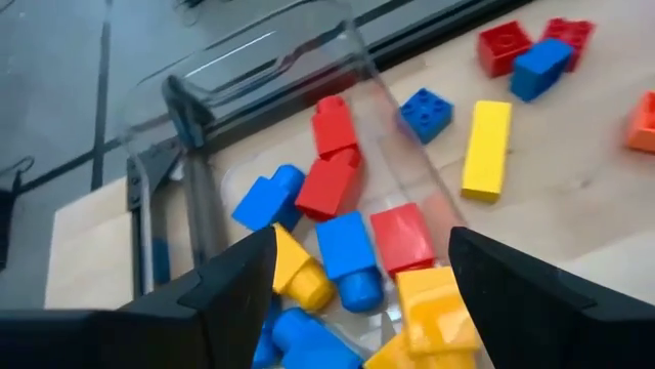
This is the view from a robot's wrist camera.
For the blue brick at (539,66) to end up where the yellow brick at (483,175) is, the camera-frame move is 43 mm left, 78 mm down and 4 mm back.
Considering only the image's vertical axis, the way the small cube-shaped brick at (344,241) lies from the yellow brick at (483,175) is down.
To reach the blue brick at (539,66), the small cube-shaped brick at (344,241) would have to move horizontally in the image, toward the right.
